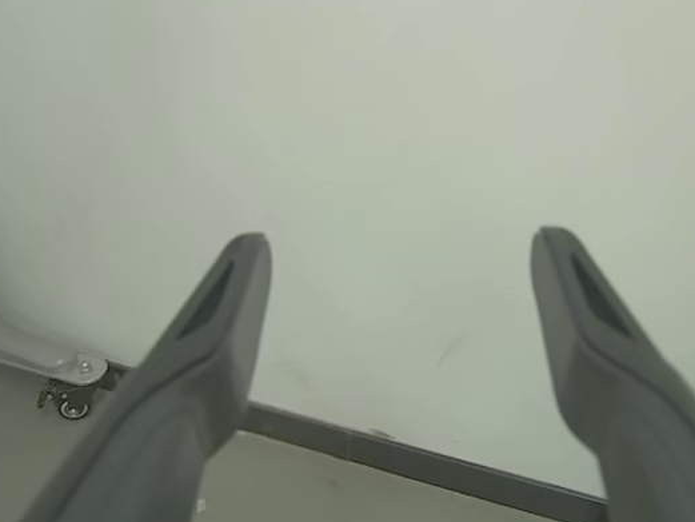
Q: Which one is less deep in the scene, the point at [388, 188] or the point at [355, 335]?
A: the point at [388, 188]
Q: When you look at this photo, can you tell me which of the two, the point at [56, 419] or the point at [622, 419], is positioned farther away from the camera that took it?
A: the point at [56, 419]
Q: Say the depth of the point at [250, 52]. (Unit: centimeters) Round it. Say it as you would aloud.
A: fifty-seven centimetres
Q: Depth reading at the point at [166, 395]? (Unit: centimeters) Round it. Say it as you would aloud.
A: eight centimetres
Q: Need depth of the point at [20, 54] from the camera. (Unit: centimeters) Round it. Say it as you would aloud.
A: sixty-six centimetres
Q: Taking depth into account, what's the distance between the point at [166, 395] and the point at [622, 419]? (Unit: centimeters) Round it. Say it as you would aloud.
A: five centimetres
